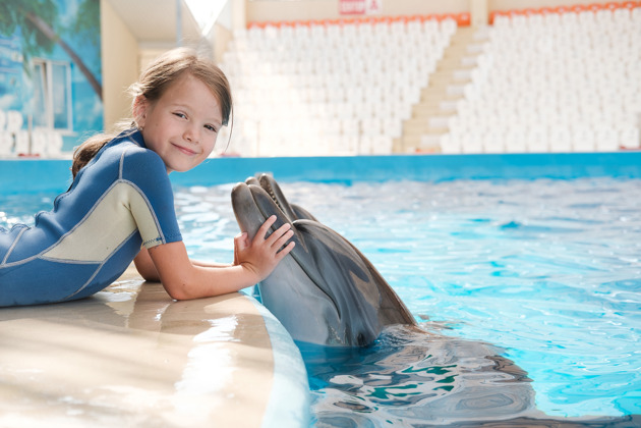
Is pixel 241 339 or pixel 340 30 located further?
pixel 340 30

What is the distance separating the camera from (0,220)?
5.99 metres

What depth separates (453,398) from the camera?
169 cm

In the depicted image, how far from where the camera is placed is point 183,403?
3.51 feet

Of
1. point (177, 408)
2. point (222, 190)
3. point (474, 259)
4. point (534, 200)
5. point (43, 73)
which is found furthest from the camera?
point (43, 73)

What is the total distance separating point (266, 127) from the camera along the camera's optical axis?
15203 millimetres

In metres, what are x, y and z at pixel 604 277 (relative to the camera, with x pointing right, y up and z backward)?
(1.58, -0.35, -3.69)

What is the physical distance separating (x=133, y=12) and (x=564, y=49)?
1235 cm

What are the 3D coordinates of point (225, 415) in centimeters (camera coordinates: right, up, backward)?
(-15, -31, -103)

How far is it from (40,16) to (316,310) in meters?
18.4

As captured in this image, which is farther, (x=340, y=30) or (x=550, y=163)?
(x=340, y=30)

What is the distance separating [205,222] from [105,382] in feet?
16.3

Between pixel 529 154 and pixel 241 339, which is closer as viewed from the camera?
pixel 241 339

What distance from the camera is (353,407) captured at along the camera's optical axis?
1.65m

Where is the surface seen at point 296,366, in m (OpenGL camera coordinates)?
(-0.05, -0.31, -1.35)

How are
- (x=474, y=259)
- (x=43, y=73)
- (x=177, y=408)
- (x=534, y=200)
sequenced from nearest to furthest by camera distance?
(x=177, y=408) → (x=474, y=259) → (x=534, y=200) → (x=43, y=73)

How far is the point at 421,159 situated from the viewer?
12234 millimetres

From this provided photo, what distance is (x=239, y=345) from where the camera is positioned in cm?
142

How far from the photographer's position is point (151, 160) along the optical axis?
5.66ft

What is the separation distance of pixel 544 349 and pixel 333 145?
12324 mm

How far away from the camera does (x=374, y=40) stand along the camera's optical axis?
18547 millimetres

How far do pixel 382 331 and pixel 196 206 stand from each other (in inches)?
219

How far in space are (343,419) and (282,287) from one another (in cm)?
50
